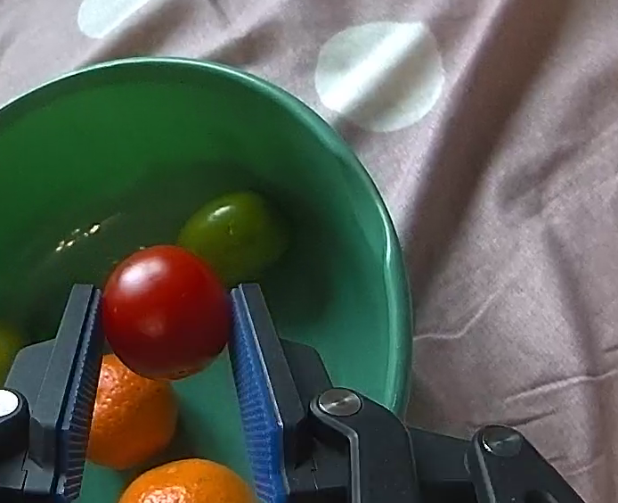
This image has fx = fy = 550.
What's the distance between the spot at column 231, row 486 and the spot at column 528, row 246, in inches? 5.6 inches.
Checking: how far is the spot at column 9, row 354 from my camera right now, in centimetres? 20.4 centimetres.
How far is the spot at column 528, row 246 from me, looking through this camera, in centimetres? 21.2 centimetres.
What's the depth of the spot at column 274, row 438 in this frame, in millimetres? 83 millimetres.
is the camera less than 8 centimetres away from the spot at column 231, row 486 No.
